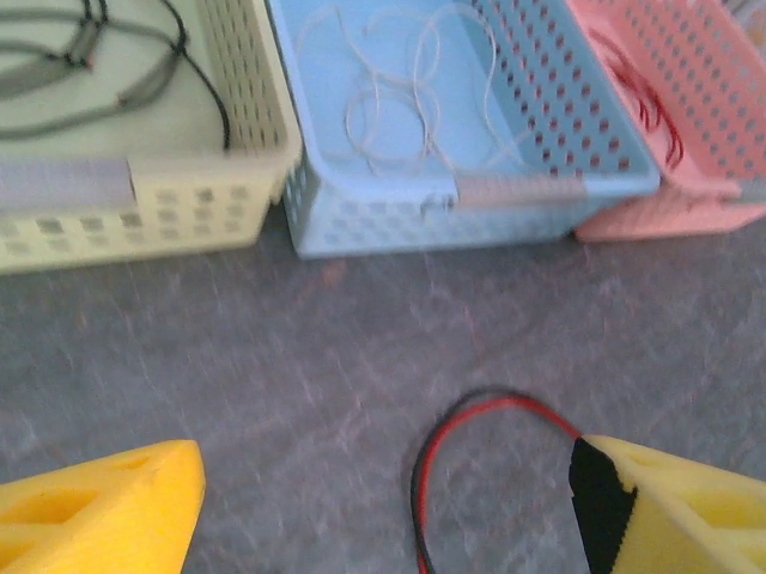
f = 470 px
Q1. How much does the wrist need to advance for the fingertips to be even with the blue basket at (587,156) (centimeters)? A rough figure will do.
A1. 25

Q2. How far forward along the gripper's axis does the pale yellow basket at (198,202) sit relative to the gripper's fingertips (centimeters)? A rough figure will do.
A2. 12

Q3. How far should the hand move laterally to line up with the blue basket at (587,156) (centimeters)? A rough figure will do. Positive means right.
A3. 13

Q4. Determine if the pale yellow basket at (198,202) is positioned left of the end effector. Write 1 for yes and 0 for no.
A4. 1

